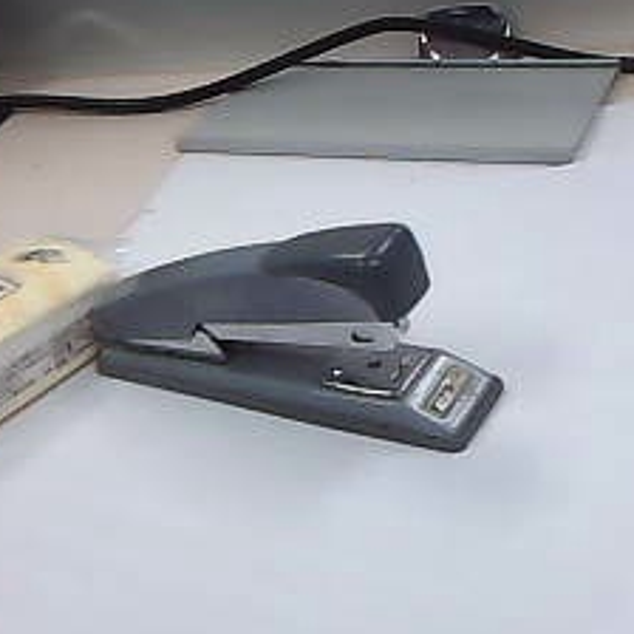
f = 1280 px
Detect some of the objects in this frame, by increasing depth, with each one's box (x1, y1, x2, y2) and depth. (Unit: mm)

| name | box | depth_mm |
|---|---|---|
| gray stapler | [91, 224, 501, 450] | 376 |
| gray metal plate | [178, 59, 617, 164] | 555 |

